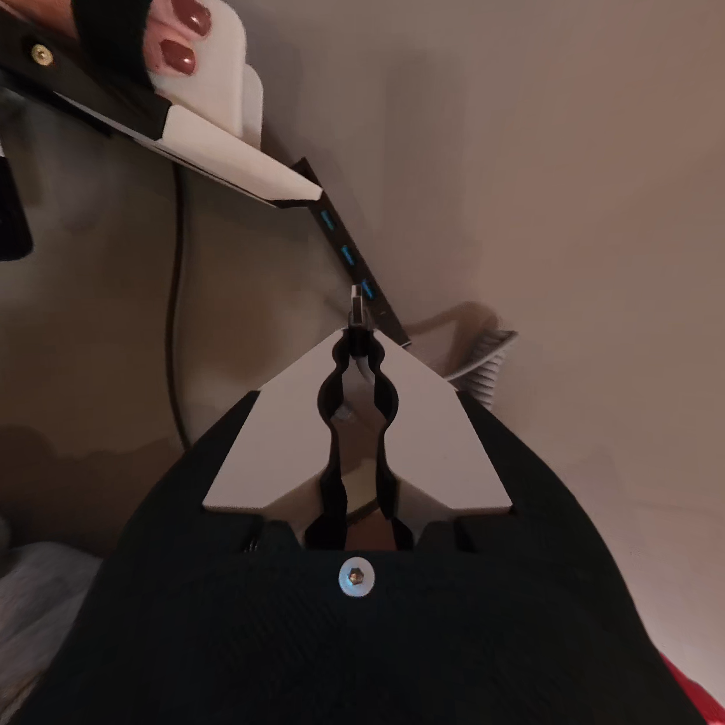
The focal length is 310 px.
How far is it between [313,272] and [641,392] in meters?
0.219

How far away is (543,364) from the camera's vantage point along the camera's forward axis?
7.79 inches

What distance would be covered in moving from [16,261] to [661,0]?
1.424 feet

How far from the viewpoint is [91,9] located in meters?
0.102

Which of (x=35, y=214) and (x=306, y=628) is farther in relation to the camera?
(x=35, y=214)

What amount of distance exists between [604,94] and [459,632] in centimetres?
27.8

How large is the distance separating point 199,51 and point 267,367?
0.496 ft

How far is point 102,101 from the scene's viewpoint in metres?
0.110

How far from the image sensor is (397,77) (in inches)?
7.57

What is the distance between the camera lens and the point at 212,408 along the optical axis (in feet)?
0.683

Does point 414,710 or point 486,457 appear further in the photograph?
point 486,457

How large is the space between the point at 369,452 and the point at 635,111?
10.37 inches

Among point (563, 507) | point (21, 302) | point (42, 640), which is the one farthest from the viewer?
point (21, 302)

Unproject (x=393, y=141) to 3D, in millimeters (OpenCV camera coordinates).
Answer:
(19, -138, 195)

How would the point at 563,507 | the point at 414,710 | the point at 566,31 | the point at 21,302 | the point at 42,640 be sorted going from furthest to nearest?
the point at 21,302 → the point at 566,31 → the point at 42,640 → the point at 563,507 → the point at 414,710

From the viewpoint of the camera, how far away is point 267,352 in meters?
0.205

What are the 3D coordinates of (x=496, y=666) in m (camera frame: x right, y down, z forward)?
(0.018, 0.040, 0.042)

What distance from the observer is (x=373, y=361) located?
0.423 ft

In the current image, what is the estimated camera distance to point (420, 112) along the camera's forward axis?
0.193 metres

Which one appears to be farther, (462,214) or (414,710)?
(462,214)

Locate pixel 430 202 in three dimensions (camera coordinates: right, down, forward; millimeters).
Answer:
(42, -100, 196)

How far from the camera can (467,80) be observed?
19.1cm

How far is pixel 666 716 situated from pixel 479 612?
0.023 metres
